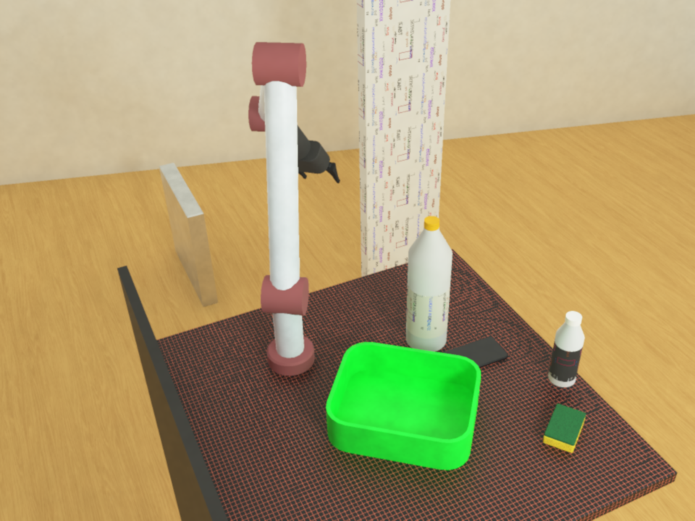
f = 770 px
Range to the bin near x=404, y=405? 1.53 meters
Checking: how far is the bottle near x=567, y=351 from the bin near x=404, y=405? 0.34 meters
Which one is more distant from the lens: the sponge near x=564, y=428 or point x=496, y=39? point x=496, y=39
Is point x=436, y=333 located more distant from the camera compared to point x=268, y=61? yes
Is point x=245, y=76 further away from the camera than the bottle near x=567, y=351? yes
